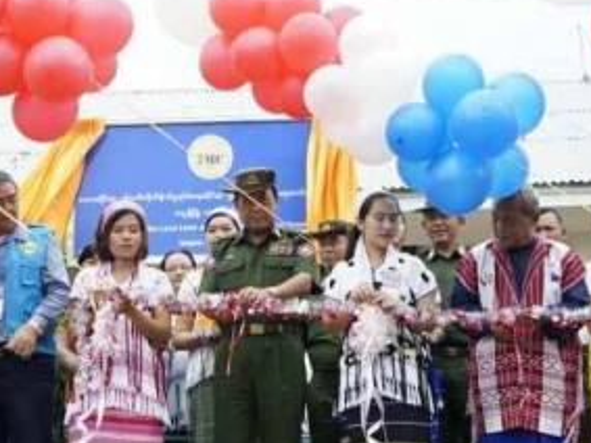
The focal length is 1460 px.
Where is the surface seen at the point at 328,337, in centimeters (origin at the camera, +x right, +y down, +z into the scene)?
(15, 53, 666)

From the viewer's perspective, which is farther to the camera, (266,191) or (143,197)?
(143,197)

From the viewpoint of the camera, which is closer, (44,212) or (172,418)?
(172,418)

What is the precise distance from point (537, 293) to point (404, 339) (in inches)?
21.7

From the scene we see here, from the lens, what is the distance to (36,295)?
229 inches

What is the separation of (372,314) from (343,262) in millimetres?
587

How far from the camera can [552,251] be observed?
5790 millimetres

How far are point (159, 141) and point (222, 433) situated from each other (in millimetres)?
4891

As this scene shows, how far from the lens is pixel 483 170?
18.1ft

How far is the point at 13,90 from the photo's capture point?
6.12 metres

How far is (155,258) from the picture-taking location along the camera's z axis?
9929mm

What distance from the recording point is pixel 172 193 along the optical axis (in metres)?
10.3

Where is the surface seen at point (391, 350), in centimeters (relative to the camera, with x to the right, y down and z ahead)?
(37, 49, 563)

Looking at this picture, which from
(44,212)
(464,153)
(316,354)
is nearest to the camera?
(464,153)

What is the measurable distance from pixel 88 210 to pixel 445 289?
4.07m

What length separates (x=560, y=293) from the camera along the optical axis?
5.73 metres

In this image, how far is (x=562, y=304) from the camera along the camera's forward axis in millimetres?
5730

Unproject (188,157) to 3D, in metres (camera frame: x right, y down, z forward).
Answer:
(-0.76, -0.45, 10.31)

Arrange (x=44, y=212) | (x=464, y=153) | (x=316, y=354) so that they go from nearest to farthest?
(x=464, y=153) → (x=316, y=354) → (x=44, y=212)

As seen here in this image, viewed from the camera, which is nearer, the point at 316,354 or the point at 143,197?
the point at 316,354

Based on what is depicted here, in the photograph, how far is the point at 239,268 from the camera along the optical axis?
5.96m

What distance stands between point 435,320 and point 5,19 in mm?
2161

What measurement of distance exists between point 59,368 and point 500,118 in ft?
8.51
